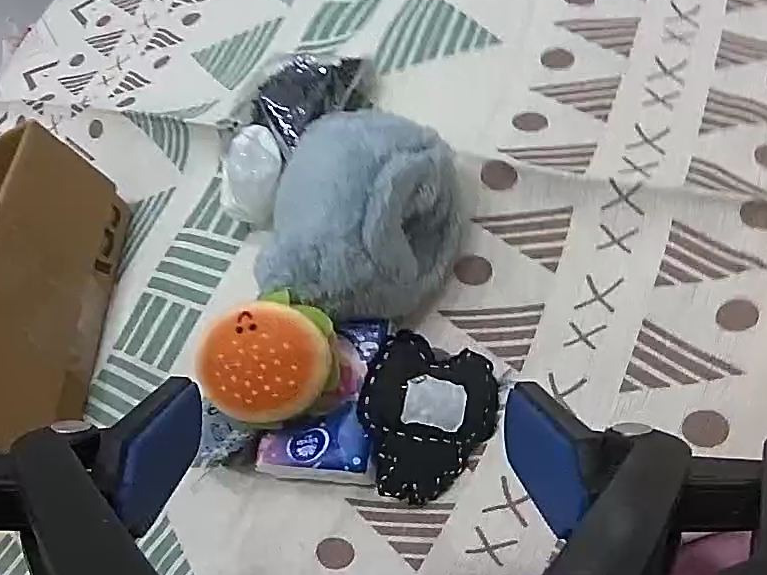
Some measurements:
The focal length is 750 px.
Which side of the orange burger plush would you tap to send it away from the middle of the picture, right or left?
right

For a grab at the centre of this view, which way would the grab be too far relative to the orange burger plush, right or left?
right

